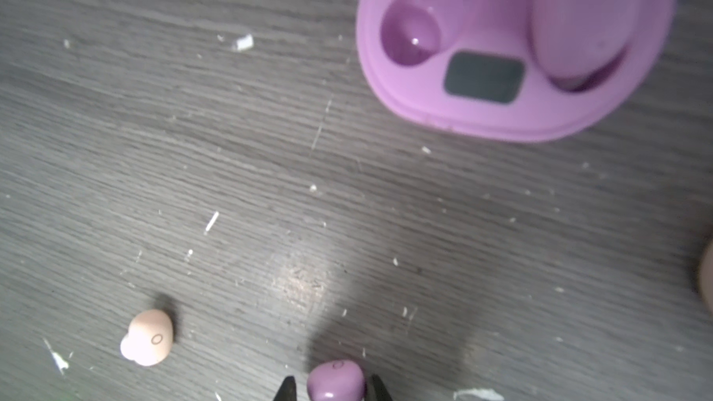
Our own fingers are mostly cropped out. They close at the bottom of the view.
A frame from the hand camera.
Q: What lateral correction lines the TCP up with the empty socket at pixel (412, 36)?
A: 2.0 cm right.
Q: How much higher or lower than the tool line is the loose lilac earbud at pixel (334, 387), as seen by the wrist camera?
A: 0.4 cm up.
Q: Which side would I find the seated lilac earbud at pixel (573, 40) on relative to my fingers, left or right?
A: Right.
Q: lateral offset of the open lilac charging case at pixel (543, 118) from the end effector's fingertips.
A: 4.6 cm right.
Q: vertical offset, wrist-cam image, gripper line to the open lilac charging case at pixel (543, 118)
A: 8.4 cm up.
